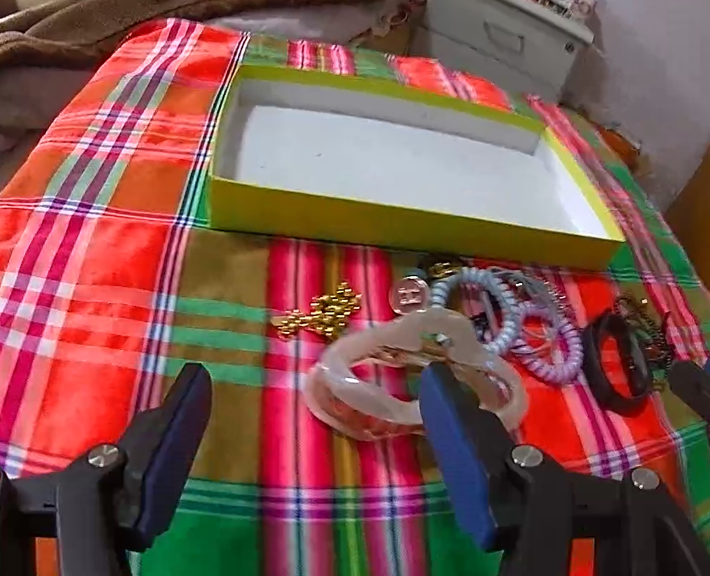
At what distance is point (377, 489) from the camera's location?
0.521 feet

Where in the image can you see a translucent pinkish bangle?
(356, 401)

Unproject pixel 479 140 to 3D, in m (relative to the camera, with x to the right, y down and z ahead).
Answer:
(0.112, -0.129, 0.355)

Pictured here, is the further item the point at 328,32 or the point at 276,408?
the point at 328,32

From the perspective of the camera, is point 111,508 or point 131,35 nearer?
point 111,508

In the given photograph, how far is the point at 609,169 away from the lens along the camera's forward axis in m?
0.42

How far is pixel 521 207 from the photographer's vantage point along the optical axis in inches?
12.12

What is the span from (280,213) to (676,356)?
304mm

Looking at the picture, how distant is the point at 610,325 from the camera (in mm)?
243

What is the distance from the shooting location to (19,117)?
32.1 cm

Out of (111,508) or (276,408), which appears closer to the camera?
(111,508)

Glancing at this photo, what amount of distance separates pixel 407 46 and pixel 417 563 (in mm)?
1057

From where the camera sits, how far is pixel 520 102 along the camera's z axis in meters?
0.45

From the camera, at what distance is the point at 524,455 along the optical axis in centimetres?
7.9

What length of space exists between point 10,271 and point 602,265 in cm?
37.4

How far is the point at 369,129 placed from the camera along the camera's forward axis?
0.32 meters

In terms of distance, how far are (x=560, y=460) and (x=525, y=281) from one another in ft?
0.34

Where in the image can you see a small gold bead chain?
(324, 314)

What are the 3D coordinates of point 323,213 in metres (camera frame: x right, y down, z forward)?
(-0.016, -0.038, 0.216)
